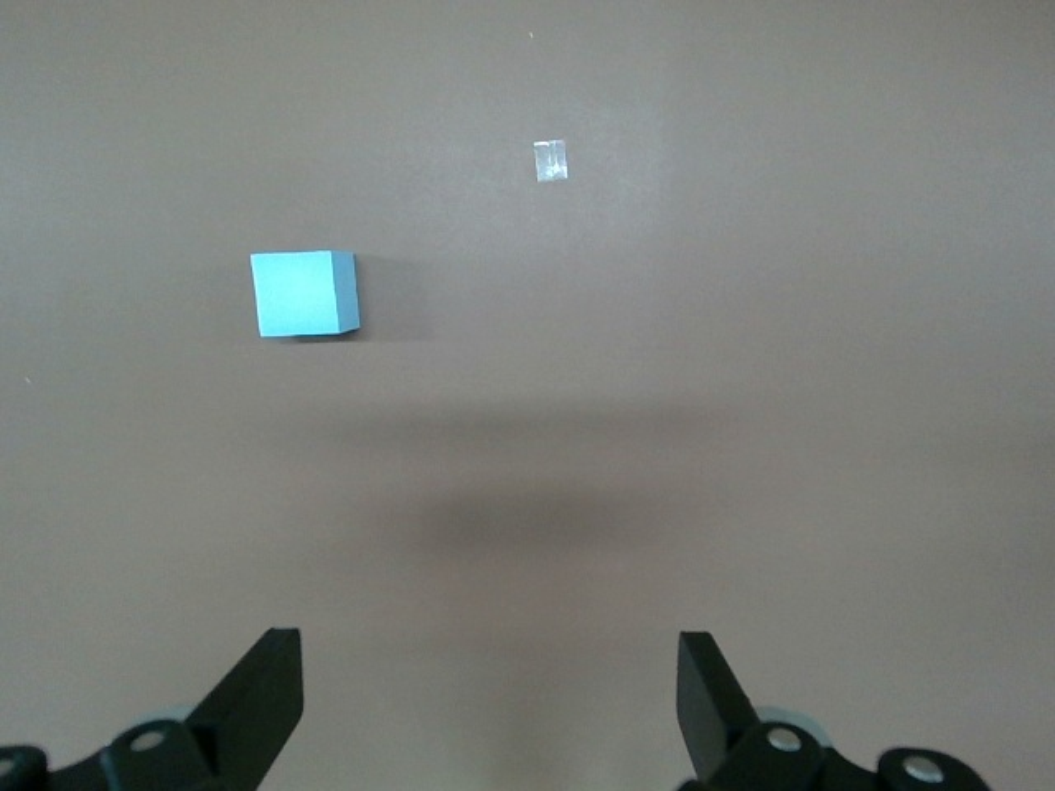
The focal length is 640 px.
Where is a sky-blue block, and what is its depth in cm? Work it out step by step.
Position in the image: (305, 289)
Opposite edges: (255, 295), (356, 290)
Size in the image = sqrt((356 - 255)^2 + (295 - 290)^2) = 101 px
True size: about 7.4 cm
Distance from the camera = focal length * true size / size in the image = 640 * 7.4 / 101 = 46.9 cm
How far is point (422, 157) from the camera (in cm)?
49.9
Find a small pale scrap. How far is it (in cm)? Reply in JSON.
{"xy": [551, 157], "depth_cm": 49.7}
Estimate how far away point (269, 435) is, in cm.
54.8
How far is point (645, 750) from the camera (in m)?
0.61
